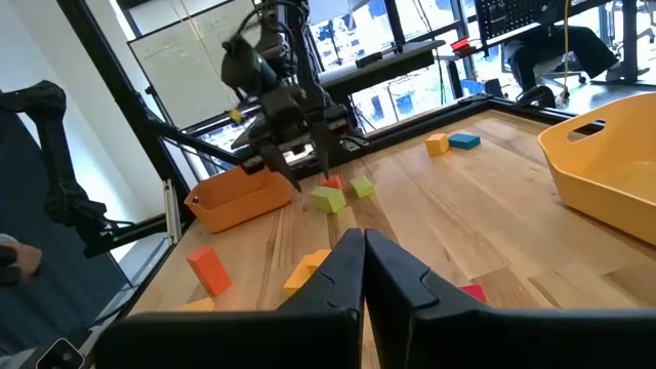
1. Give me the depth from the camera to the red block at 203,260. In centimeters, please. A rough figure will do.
The depth is 43 cm.
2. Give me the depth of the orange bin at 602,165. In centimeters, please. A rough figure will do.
The depth is 37 cm.
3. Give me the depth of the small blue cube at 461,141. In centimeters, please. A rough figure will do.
The depth is 60 cm.
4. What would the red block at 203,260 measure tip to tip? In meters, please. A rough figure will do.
Approximately 0.06 m.
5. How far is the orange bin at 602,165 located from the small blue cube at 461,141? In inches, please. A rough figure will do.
I'd say 10 in.
